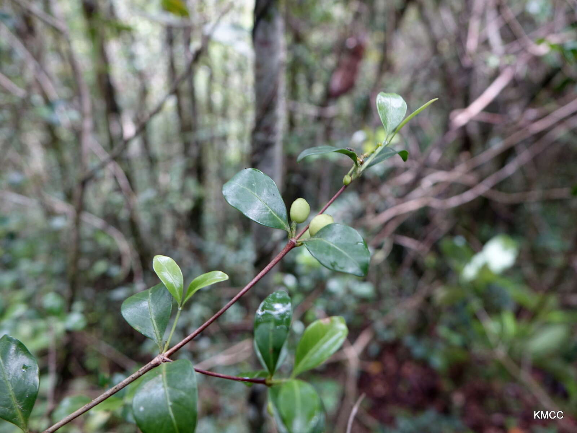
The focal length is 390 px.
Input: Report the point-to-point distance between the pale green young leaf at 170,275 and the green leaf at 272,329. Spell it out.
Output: Five centimetres
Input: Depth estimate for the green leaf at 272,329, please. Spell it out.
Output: Eighteen centimetres
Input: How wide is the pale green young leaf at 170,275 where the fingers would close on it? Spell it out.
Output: One centimetre
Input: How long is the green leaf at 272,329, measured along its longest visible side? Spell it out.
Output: Four centimetres
